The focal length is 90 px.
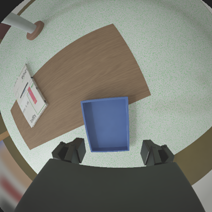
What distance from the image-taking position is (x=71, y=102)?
24.0 cm

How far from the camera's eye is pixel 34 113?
25.2 centimetres

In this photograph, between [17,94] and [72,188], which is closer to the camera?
[72,188]

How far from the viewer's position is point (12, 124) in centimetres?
30.4

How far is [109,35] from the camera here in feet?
0.640

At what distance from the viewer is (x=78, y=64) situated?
21.9 cm

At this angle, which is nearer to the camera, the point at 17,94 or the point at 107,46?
the point at 107,46

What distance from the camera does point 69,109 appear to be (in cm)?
24.4

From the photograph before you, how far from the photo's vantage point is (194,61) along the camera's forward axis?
0.561 ft

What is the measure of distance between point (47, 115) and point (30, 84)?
13.2cm

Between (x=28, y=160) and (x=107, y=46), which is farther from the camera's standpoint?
(x=28, y=160)

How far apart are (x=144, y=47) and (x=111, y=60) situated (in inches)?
3.83

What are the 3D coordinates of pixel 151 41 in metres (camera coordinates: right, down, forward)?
(0.119, -0.183, 0.185)

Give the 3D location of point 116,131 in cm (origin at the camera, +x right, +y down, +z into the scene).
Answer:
(2.8, 6.9, 23.8)

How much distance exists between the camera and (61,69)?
0.226 metres

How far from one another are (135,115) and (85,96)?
140 mm

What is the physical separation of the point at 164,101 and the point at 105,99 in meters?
0.161

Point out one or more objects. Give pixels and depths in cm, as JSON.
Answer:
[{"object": "tray", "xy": [107, 123], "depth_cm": 23.7}, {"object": "book", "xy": [29, 96], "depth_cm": 24.3}]
